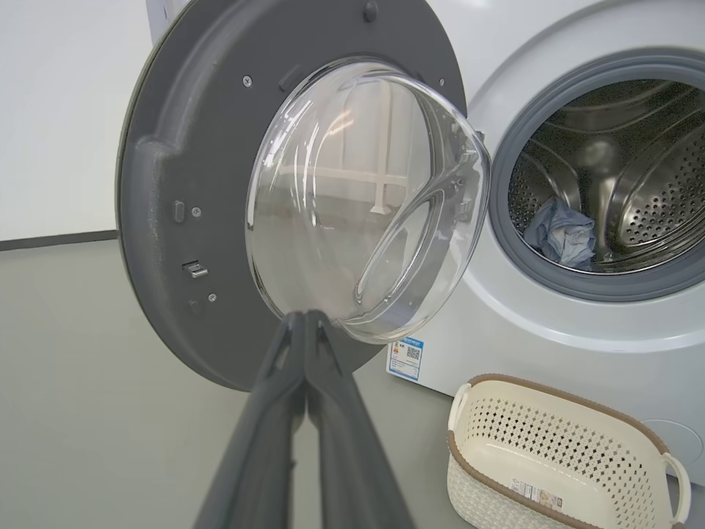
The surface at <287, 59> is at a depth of 25.8 cm.
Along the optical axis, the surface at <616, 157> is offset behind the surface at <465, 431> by 9.5 cm.
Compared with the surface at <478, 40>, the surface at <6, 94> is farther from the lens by 54.4 cm.
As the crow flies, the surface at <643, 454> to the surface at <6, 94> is 179.2 cm.
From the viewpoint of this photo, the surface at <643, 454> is 52.9 cm away.
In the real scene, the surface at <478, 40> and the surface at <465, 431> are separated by 58.9 cm, point to point.
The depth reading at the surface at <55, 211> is 119.2 cm.
